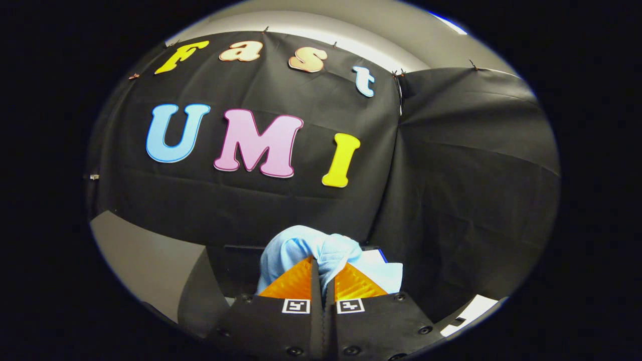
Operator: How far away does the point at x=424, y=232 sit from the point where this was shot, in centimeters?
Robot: 63.7 centimeters
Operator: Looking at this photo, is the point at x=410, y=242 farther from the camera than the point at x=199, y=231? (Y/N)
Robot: Y
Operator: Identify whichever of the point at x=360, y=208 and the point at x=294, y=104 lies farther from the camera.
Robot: the point at x=360, y=208
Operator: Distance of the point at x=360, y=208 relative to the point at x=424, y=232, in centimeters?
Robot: 37.9 centimeters
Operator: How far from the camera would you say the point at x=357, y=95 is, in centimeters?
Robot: 70.8 centimeters
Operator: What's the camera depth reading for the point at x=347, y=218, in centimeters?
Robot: 84.0 centimeters
